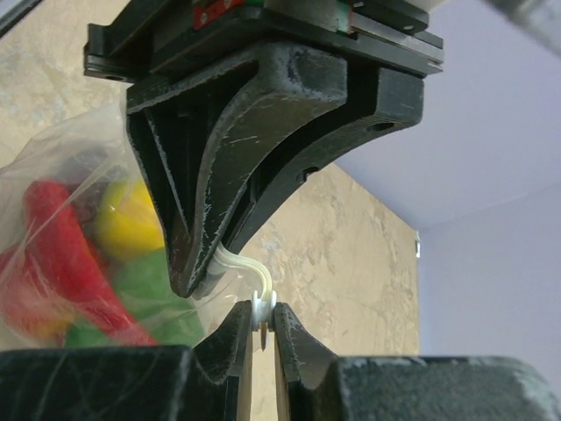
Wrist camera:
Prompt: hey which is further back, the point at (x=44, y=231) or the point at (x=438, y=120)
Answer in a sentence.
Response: Of the point at (x=44, y=231) and the point at (x=438, y=120), the one sitting further away is the point at (x=438, y=120).

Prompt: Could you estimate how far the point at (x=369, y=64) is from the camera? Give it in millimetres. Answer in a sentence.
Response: The z-distance from the camera to the point at (x=369, y=64) is 92 mm.

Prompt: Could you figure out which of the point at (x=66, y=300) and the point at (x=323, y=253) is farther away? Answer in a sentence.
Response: Given the point at (x=66, y=300) and the point at (x=323, y=253), the farther one from the lens is the point at (x=323, y=253).

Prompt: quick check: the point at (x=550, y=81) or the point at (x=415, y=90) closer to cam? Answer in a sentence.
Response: Between the point at (x=550, y=81) and the point at (x=415, y=90), the one more in the foreground is the point at (x=415, y=90).

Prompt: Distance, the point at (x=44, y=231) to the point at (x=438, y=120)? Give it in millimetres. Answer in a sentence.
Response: The vector from the point at (x=44, y=231) to the point at (x=438, y=120) has a length of 559 mm.

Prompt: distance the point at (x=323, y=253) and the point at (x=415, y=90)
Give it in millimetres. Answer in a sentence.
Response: The point at (x=323, y=253) and the point at (x=415, y=90) are 475 mm apart.

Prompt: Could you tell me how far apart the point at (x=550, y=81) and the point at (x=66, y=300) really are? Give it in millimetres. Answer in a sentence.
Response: A string stretched from the point at (x=550, y=81) to the point at (x=66, y=300) would measure 615 mm.

